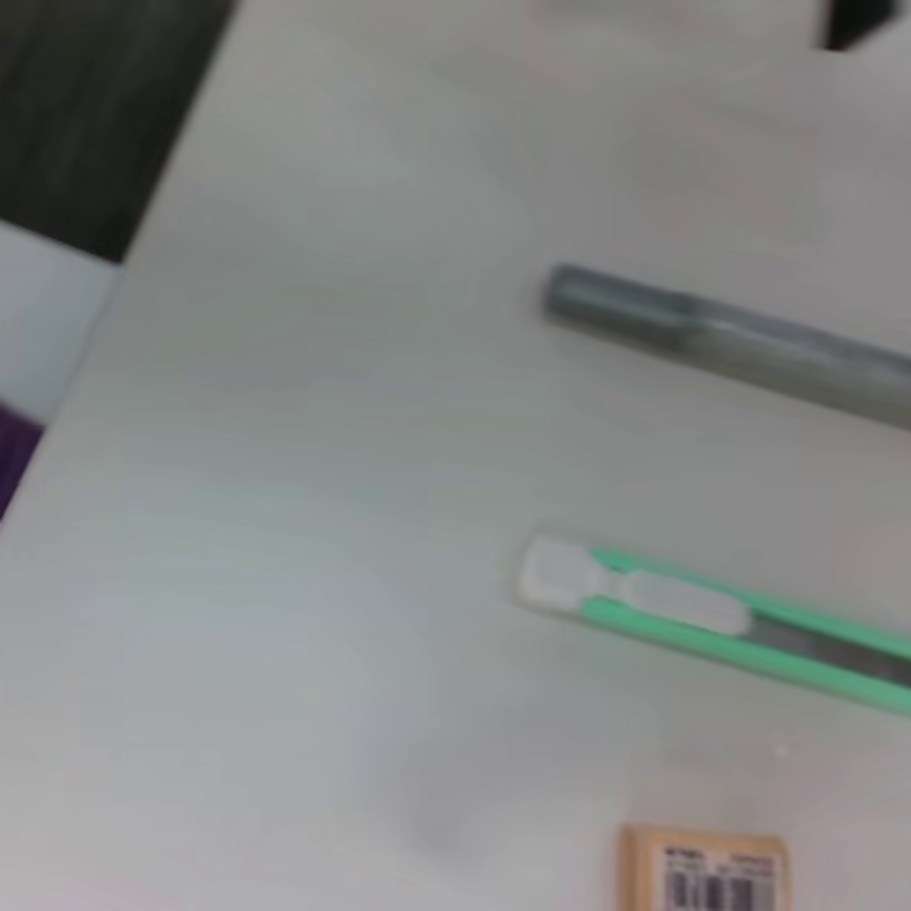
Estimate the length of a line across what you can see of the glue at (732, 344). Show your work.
Real size: about 1.6 cm
Endpoints: (724, 375), (743, 310)
Apparent size = sqrt((743 - 724)^2 + (375 - 310)^2) = 68 px
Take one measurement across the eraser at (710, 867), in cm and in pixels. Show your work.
Real size: about 3.5 cm
Endpoints: (619, 867), (790, 867)
Apparent size = 790 - 619 = 171 px
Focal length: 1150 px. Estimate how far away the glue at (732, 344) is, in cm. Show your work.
Distance = focal length * real size / apparent size = 1150 * 1.6 / 68 = 27.1 cm
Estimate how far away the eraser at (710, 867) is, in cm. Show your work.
Distance = focal length * real size / apparent size = 1150 * 3.5 / 171 = 23.5 cm
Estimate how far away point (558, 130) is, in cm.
29.4
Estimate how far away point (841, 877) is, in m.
0.244
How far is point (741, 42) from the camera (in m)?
0.308
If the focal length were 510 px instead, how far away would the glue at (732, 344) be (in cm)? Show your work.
Distance = focal length * real size / apparent size = 510 * 1.6 / 68 = 12.0 cm
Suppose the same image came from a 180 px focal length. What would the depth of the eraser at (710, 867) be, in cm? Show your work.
Distance = focal length * real size / apparent size = 180 * 3.5 / 171 = 3.7 cm
